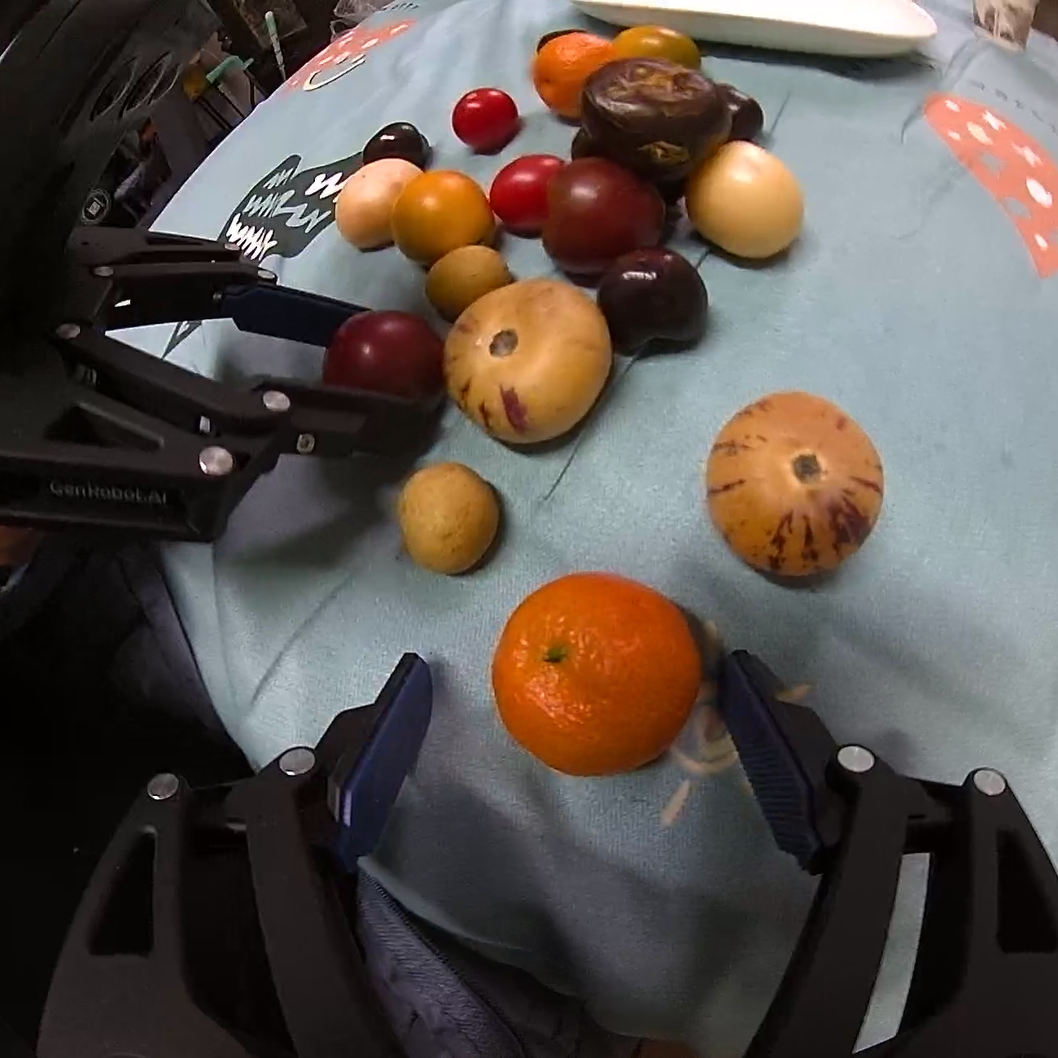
Query: Moving your eyes upward from the bottom of the picture, which do you hit first: the red cherry-like fruit at pixel (378, 351) or the orange at pixel (594, 662)?
Result: The orange.
Query: After the red cherry-like fruit at pixel (378, 351) and the orange at pixel (594, 662) trade places, the red cherry-like fruit at pixel (378, 351) ends up on which side of where it started in the image, left or right?
Result: Right.
Query: After the wrist spins the camera half a turn around its viewing axis, where would the orange at pixel (594, 662) be relative to the red cherry-like fruit at pixel (378, 351): right or left?
Result: Left.
